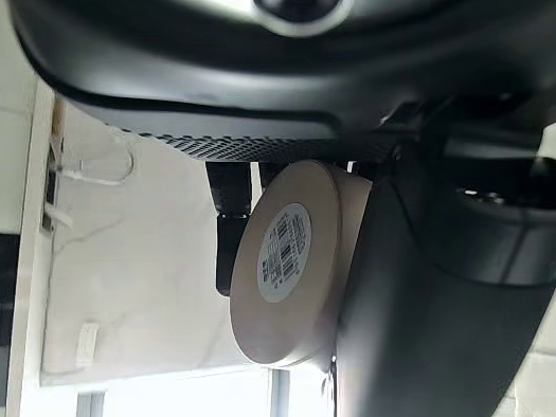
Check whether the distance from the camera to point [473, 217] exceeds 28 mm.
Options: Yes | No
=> Yes
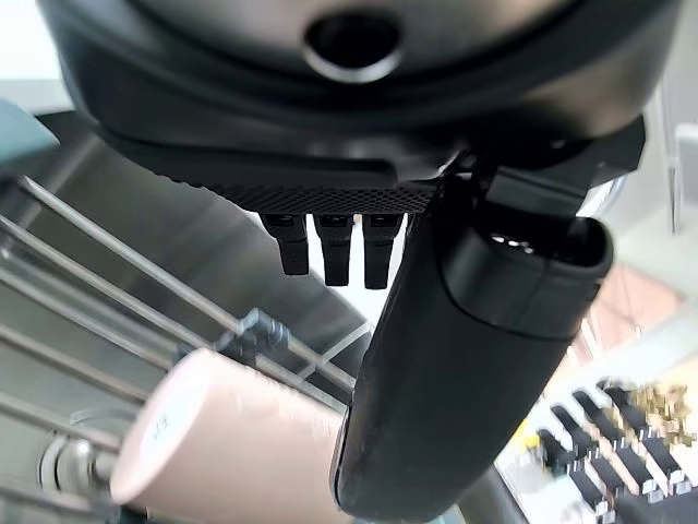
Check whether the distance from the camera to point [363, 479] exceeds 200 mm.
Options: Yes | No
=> No
